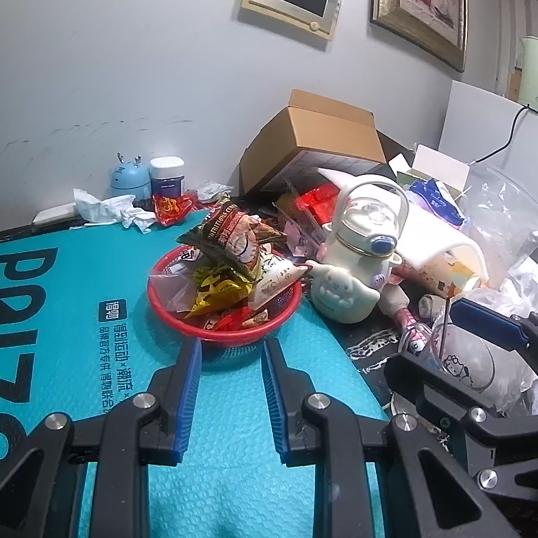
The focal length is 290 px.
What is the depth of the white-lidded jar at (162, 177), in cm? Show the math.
Physical span ≈ 6.9 cm
Opposite edges: (150, 177), (184, 177)
Span in pixels = 184 - 150 = 34 px
Distance = focal length × physical span / span in pixels = 290 × 6.9 / 34 = 58.9 cm
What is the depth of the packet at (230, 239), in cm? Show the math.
Physical span ≈ 5.6 cm
Opposite edges: (216, 261), (247, 214)
Span in pixels = √((247 - 216)² + (261 - 214)²) = 56 px
Distance = focal length × physical span / span in pixels = 290 × 5.6 / 56 = 29.0 cm
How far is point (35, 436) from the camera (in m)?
0.06
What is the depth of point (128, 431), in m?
0.06
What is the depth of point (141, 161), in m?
0.58
